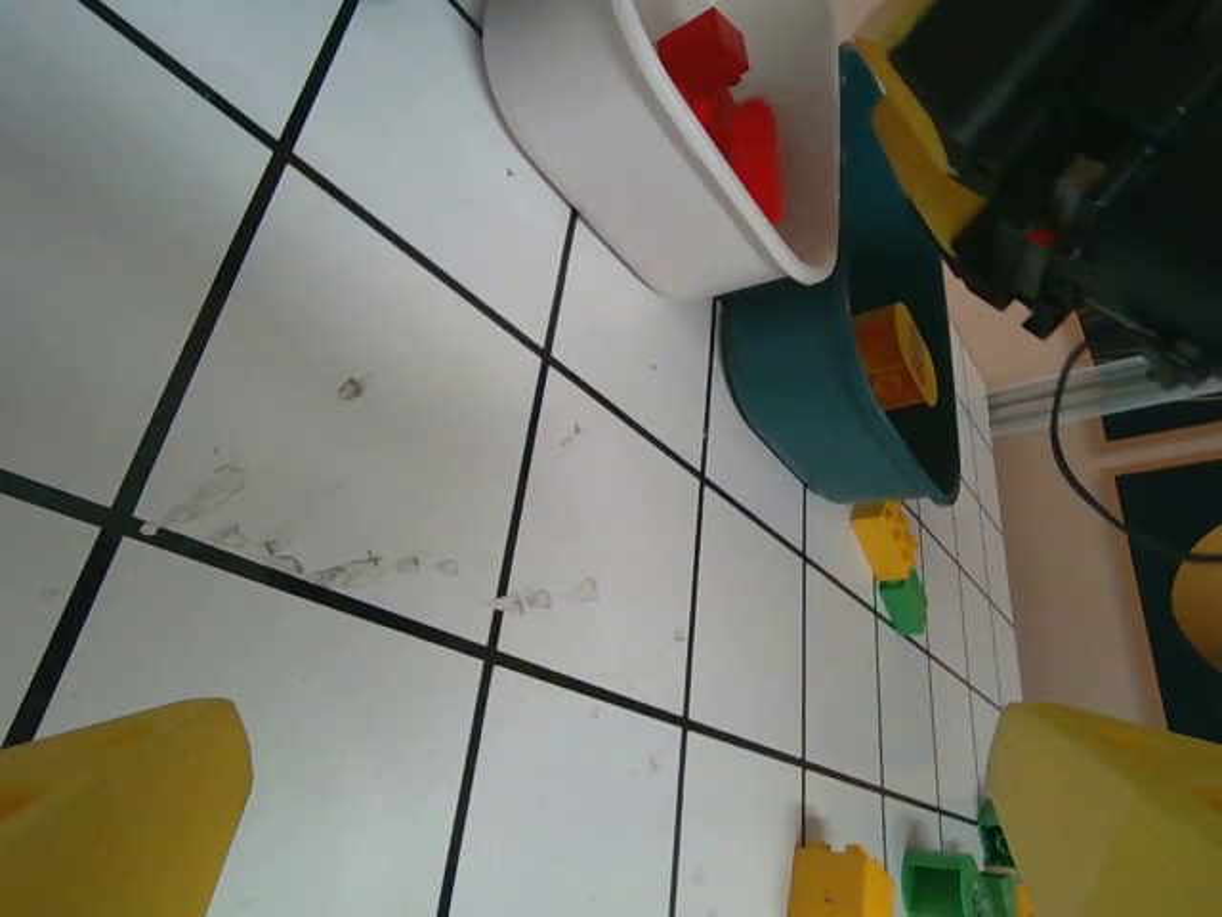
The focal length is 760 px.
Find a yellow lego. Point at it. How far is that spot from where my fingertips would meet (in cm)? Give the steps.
Where the fingertips would meet: at (618, 738), depth ≈ 9.4 cm
Yellow lego: at (833, 883), depth ≈ 30.4 cm
Forward = object depth - fingertip depth = 30.4 - 9.4 = 21.0 cm
Right of the fingertips ≈ 9.0 cm
Down from the fingertips ≈ 13.6 cm
Straight-line distance = sqrt(forward^2 + right^2 + down^2) = sqrt(21.0^2 + 9.0^2 + 13.6^2) = 26.6 cm
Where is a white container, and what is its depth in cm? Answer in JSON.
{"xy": [596, 113], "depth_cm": 23.6}
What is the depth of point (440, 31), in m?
0.242
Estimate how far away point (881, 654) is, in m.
0.450
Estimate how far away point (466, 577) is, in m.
0.208
